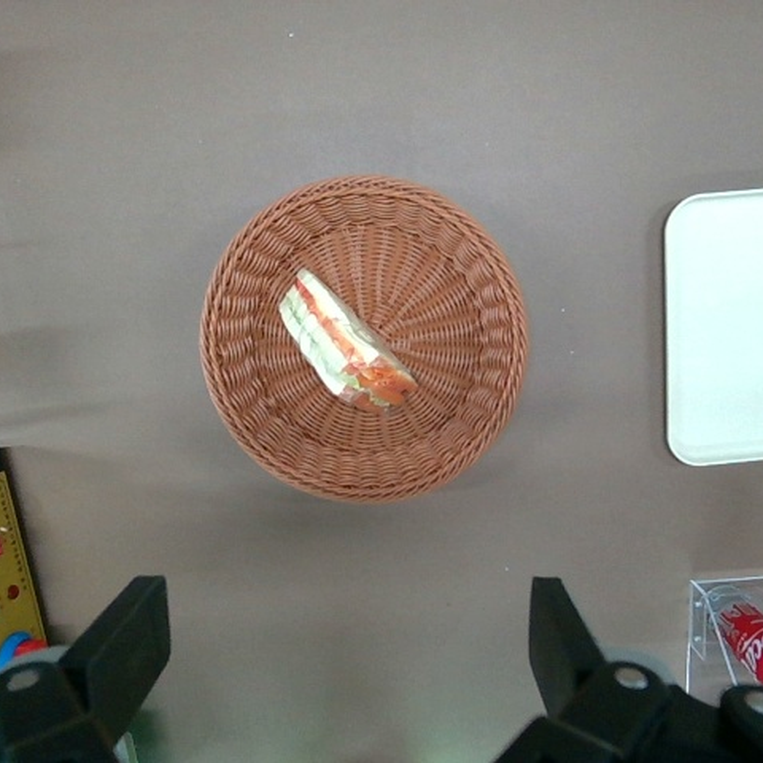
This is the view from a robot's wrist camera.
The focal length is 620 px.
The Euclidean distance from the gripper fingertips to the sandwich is 0.348 m.
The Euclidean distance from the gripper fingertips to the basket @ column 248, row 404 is 0.443 m.
